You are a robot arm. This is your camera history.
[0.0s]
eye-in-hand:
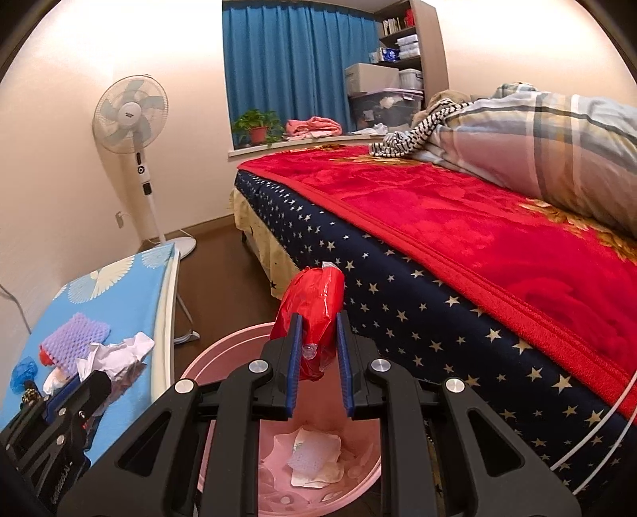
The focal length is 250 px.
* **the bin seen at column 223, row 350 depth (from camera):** 11.5 inches
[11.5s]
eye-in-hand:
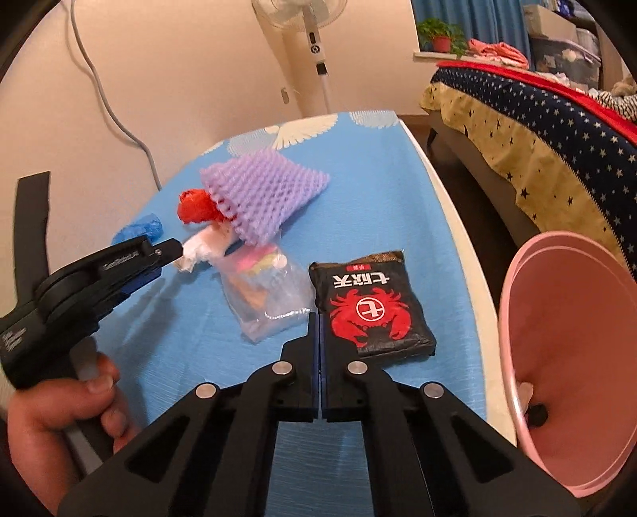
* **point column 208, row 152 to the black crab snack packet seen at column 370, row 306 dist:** 22.0 inches
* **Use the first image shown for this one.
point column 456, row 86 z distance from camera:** 69.4 inches
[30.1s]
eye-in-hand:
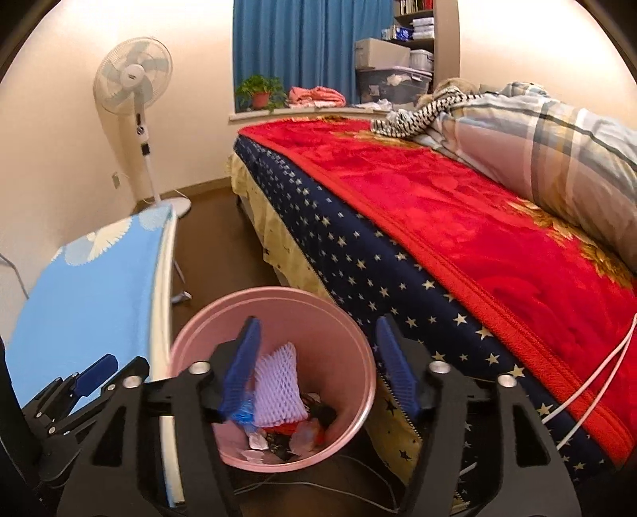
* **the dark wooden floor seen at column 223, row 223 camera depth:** 47.5 inches
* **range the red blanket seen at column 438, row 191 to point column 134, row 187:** 67.2 inches
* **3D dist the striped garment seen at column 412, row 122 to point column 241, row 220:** 37.3 inches
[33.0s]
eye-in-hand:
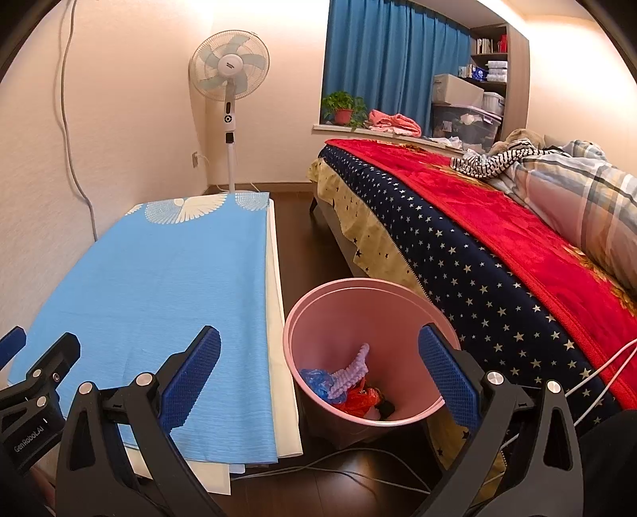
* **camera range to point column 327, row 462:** 14.5 inches
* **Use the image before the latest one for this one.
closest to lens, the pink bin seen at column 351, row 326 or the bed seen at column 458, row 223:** the bed
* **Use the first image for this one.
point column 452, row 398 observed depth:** 2.2 inches
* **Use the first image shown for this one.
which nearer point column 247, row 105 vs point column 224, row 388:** point column 224, row 388
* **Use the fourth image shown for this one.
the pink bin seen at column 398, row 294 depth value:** 15.6 inches
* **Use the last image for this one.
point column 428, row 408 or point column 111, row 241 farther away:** point column 111, row 241
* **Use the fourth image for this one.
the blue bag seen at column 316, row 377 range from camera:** 15.3 inches
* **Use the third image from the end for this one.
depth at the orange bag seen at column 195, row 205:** 8.3 inches
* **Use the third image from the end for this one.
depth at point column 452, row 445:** 1.6 inches
